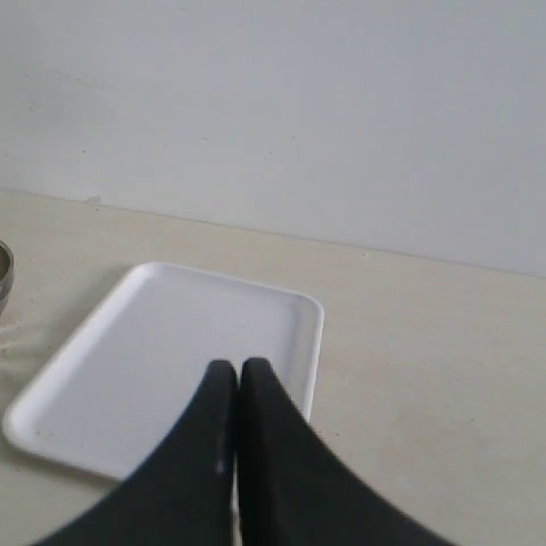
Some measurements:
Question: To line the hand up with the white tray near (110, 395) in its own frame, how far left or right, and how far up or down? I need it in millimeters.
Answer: The sideways and vertical offset from the gripper's axis to the white tray near (110, 395) is 94 millimeters to the left and 172 millimeters down.

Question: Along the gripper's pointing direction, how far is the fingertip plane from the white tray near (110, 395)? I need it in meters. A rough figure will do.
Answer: 0.25 meters in the pointing direction.

